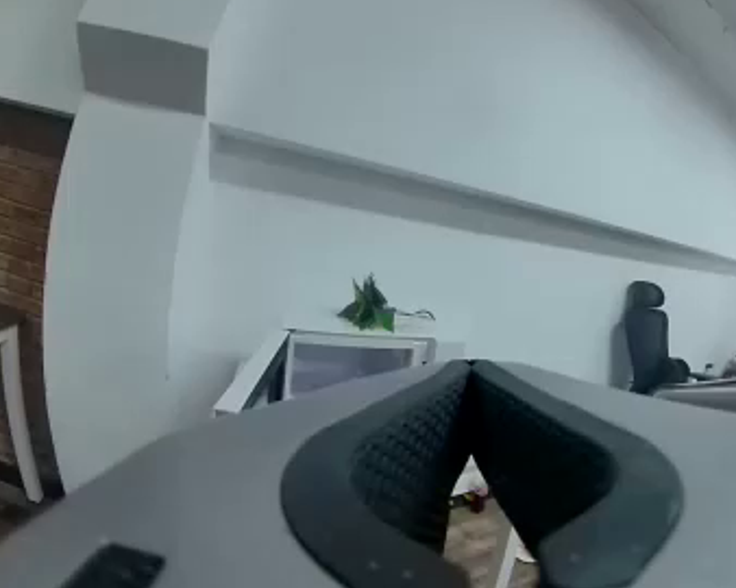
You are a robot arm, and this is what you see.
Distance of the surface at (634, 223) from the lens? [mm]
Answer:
1267 mm
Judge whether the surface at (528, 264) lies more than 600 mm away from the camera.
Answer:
yes
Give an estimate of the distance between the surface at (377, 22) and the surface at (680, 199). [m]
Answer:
2.013 m
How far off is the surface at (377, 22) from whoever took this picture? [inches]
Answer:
34.6 in
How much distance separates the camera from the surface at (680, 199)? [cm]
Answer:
136.1 cm
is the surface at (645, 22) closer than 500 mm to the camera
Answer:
no
